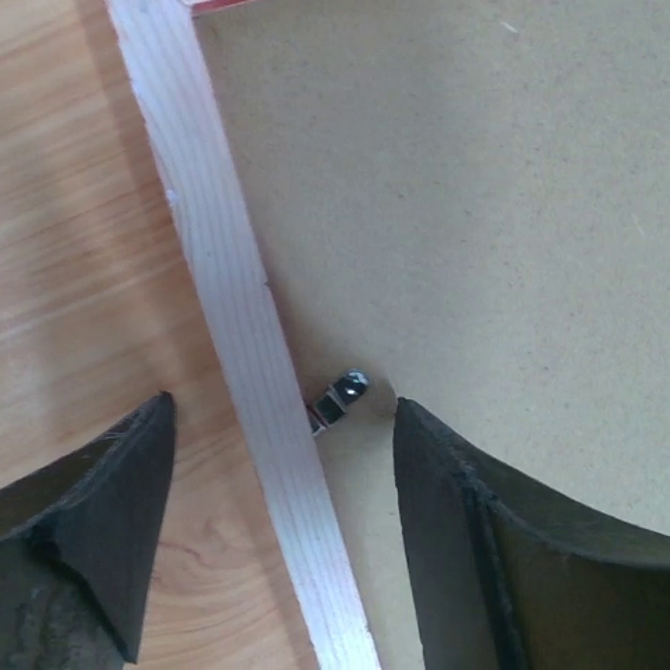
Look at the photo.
Left or right of the gripper: the small metal clip?
Right.
i need the depth for the small metal clip
I need it in cm.
~15.0 cm.
